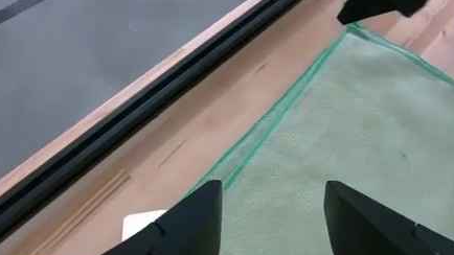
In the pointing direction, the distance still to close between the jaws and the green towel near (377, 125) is 20.0 cm.
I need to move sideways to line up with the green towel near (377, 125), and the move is 10.7 cm right.
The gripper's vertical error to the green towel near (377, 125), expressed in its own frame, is 3.9 cm down.
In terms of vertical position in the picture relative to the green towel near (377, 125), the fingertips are further down.
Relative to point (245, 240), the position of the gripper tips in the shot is higher.
